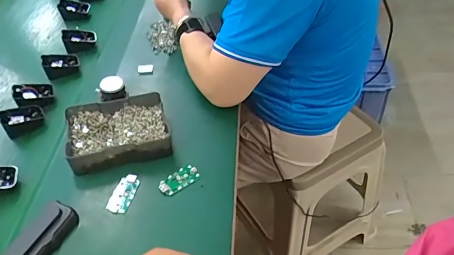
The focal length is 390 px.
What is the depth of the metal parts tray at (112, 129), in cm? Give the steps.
Edges: (65, 145), (168, 125)
True size ~ 17.5 cm
Size in the image = sqrt((168 - 65)**2 + (145 - 125)**2) = 105 px
Depth = focal length * true size / size in the image = 390 * 17.5 / 105 = 65.0 cm
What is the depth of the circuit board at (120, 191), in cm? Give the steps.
Edges: (134, 174), (113, 213)
True size ~ 6.6 cm
Size in the image = sqrt((134 - 113)**2 + (213 - 174)**2) = 44 px
Depth = focal length * true size / size in the image = 390 * 6.6 / 44 = 58.5 cm
